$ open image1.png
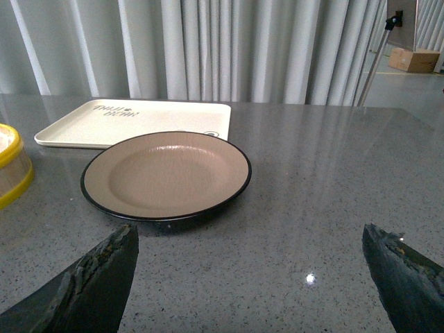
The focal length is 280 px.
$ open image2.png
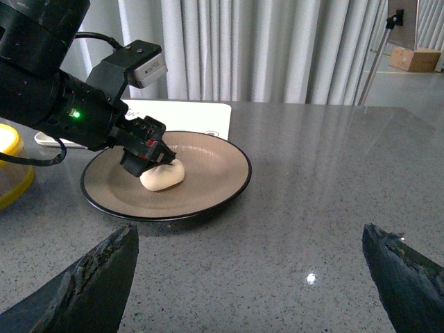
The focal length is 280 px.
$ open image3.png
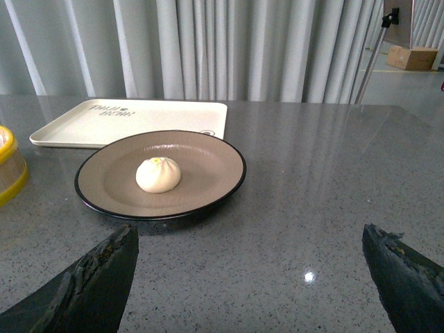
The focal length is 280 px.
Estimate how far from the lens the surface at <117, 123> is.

24.2 in.

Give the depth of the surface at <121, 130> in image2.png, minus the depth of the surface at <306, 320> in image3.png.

2.3 in.

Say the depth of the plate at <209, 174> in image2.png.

15.5 in.

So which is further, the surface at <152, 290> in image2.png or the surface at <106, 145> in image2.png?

The surface at <106, 145> in image2.png.

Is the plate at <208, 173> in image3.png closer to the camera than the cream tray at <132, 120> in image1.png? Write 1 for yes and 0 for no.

1

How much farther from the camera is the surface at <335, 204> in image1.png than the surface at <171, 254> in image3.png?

3.4 in.

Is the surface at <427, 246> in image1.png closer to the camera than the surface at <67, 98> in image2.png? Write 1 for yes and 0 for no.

0

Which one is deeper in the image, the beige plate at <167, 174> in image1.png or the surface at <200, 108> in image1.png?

The surface at <200, 108> in image1.png.

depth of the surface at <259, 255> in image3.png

11.7 in.

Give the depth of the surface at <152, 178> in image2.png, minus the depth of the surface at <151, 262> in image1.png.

2.2 in.

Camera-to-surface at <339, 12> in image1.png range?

25.8 in.

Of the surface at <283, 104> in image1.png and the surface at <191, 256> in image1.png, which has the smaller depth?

The surface at <191, 256> in image1.png.

